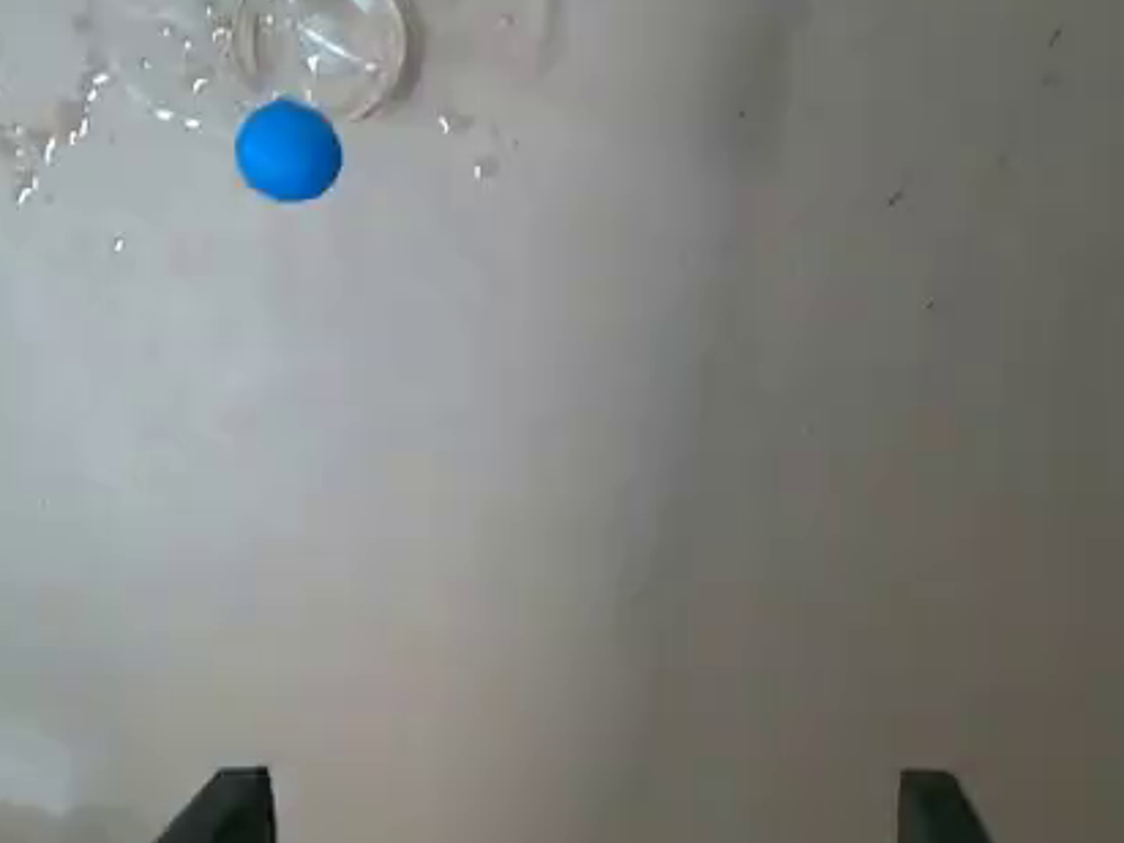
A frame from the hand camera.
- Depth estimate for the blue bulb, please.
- 34.6 centimetres
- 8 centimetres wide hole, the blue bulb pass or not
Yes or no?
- yes
